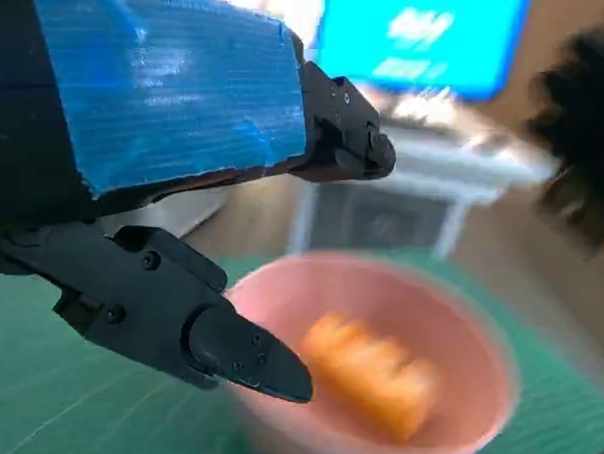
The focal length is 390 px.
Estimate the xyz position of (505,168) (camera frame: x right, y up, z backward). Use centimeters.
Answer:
(53.6, 15.3, -102.5)

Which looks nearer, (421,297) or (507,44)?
(421,297)

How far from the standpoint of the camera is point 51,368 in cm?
30.5

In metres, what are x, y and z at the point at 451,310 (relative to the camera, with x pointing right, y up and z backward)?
(0.120, -0.067, -0.313)

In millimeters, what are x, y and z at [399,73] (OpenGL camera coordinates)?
(278, 439, -1118)

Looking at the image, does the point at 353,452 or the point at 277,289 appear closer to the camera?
the point at 353,452

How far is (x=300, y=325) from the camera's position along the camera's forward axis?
12.94 inches

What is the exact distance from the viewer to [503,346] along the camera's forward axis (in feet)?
1.388

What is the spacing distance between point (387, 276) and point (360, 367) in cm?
10.1

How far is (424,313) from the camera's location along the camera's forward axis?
1.082ft

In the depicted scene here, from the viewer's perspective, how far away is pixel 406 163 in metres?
1.041

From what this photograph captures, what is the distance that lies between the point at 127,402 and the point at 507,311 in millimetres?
435

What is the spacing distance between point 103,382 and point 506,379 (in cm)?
28.9

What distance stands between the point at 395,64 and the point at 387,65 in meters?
0.023

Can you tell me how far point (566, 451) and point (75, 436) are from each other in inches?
14.64

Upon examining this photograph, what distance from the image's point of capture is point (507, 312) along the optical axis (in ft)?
1.588

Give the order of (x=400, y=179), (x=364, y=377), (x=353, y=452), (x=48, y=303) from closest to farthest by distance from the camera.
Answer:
(x=353, y=452) → (x=364, y=377) → (x=48, y=303) → (x=400, y=179)

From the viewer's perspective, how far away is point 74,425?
0.267 m

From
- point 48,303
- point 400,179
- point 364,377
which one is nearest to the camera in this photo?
point 364,377

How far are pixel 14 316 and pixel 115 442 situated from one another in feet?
0.554

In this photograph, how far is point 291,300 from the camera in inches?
12.83

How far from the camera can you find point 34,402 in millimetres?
278

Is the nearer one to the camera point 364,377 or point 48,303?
point 364,377
